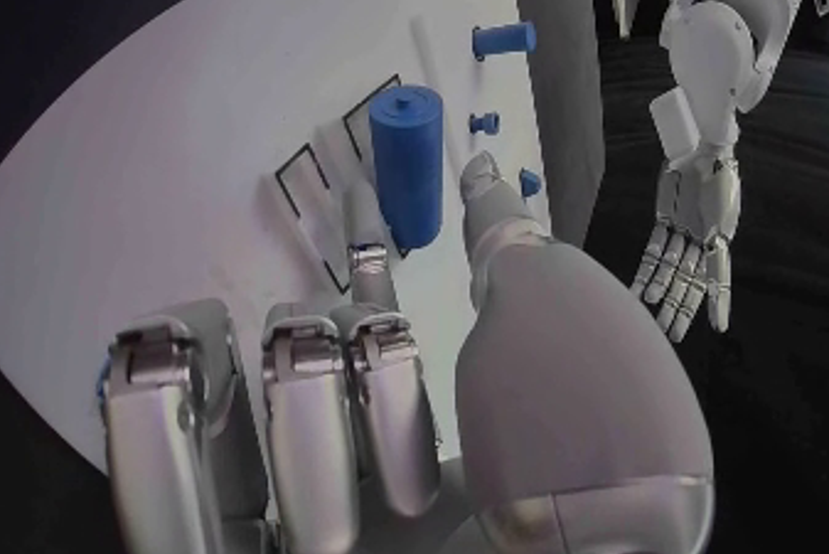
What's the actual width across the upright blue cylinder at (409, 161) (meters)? 0.030 meters or so.
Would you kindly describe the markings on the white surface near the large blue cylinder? There are black angular lines that look like partial rectangular outlines.
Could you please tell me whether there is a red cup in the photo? No, there is no red cup in view.
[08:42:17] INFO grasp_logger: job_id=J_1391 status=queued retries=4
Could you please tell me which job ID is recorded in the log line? The job ID is J_1391.
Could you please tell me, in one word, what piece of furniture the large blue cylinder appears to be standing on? Table
